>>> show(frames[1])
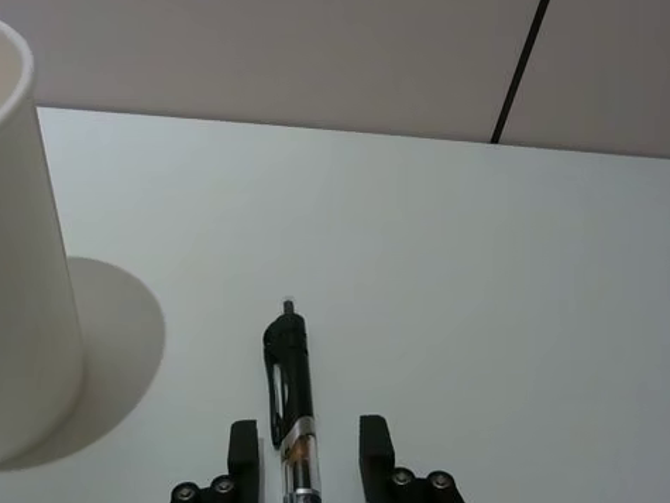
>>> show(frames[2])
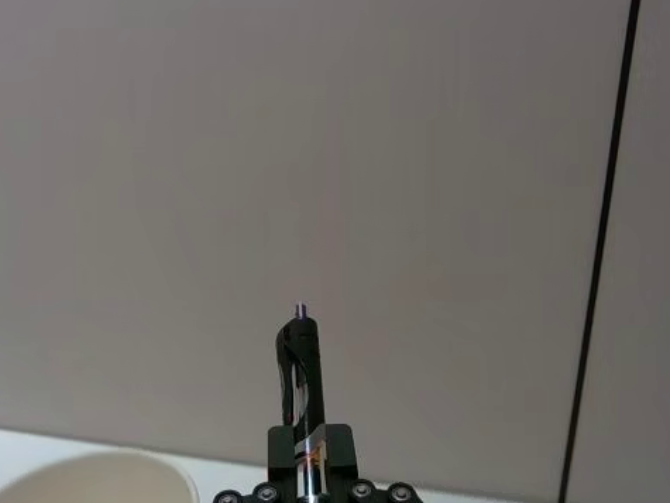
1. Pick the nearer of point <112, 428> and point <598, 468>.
Point <598, 468>
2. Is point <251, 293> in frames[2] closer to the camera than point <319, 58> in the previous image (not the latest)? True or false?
False
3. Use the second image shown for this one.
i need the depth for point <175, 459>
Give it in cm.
40.9 centimeters
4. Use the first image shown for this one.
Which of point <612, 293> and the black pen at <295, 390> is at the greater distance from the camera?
Point <612, 293>
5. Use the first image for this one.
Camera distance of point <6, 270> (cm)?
12.9 centimeters
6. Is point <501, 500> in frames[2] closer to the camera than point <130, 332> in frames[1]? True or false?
False
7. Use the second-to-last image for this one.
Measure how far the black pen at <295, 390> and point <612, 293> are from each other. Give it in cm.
16.4 centimeters
